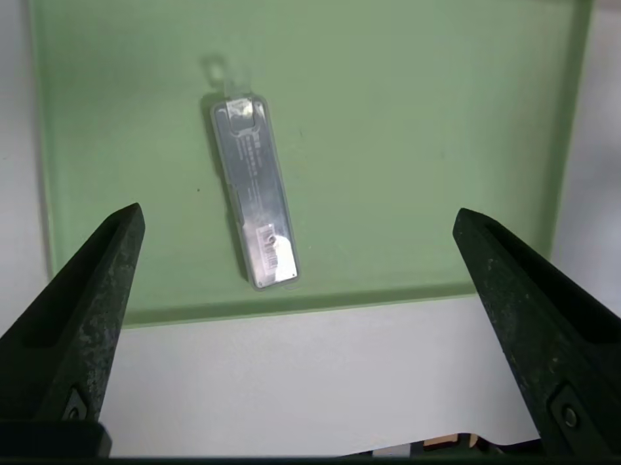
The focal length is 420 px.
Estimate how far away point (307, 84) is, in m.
0.280
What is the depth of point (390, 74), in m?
0.294
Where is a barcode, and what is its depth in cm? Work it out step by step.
Pixel: (267, 238)
Edge pixels: (265, 226), (273, 272)
Apparent span = √((273 − 265)² + (272 − 226)²) = 47 px
True span ≈ 3.2 cm
Distance = focal length × true span / apparent span = 420 × 3.2 / 47 = 28.6 cm
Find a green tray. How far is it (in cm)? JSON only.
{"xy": [415, 84], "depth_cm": 30.0}
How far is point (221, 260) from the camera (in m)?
0.289
